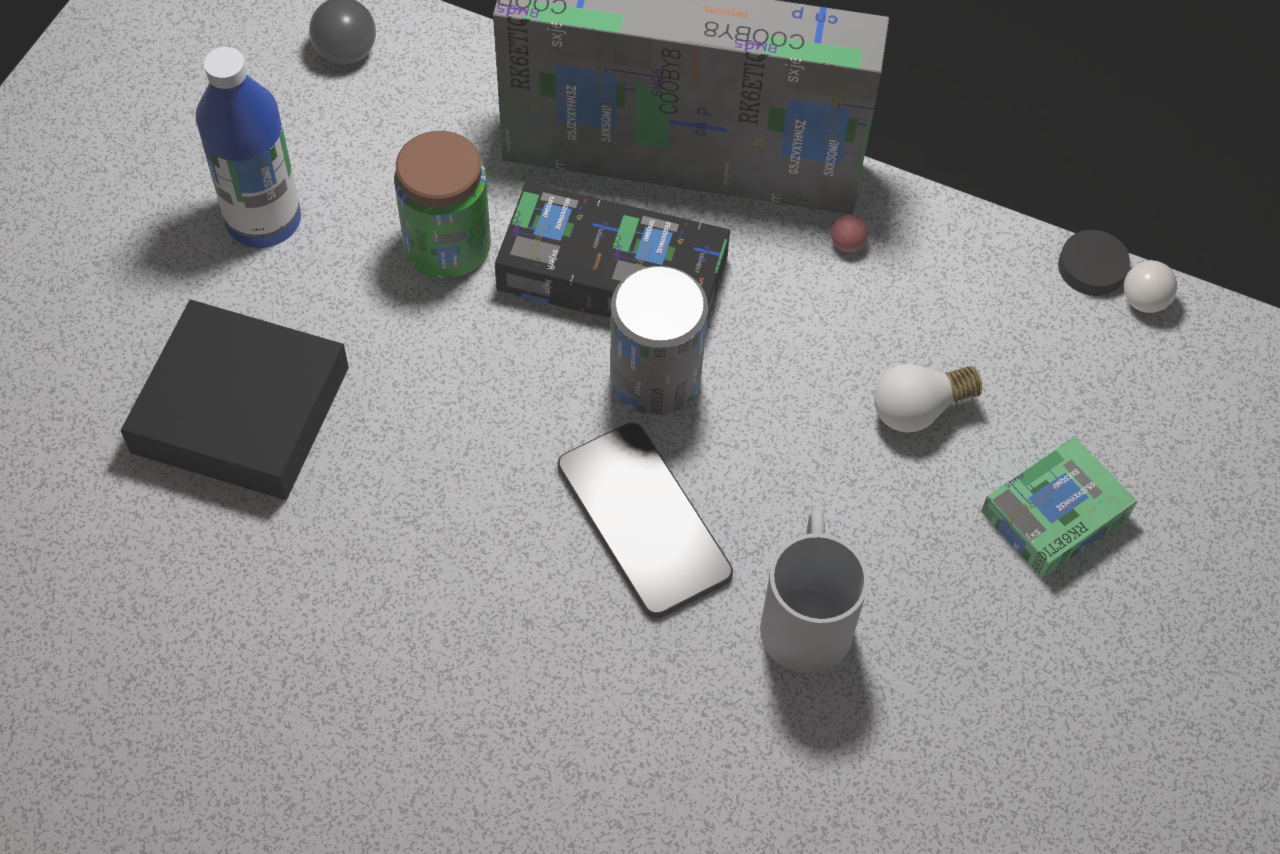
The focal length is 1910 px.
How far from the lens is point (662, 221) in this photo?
157.2cm

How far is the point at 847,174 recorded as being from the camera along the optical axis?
1.585 m

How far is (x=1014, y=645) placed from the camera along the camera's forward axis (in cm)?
143.6

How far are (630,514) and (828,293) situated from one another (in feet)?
0.883

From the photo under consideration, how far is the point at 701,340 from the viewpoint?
1465mm

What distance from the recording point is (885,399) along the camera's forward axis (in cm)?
149.3

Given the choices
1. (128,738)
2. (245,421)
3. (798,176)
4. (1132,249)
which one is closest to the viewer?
(128,738)

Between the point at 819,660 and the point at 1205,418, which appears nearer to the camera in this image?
the point at 819,660

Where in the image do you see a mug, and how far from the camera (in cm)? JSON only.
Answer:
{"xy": [813, 591], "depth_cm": 145.1}

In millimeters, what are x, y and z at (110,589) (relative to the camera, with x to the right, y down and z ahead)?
(-401, 123, 1443)

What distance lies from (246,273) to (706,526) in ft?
1.462

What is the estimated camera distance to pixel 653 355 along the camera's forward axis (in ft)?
4.747

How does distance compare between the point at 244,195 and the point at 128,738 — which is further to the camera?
the point at 244,195

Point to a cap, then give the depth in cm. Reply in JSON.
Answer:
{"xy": [1093, 262], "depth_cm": 159.4}

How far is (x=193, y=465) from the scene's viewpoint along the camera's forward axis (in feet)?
4.863

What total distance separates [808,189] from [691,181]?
0.330ft

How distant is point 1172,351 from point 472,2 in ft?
5.080

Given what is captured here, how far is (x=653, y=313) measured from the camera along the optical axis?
1446 millimetres

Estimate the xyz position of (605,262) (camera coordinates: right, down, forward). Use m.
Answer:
(-0.028, -0.134, 1.551)
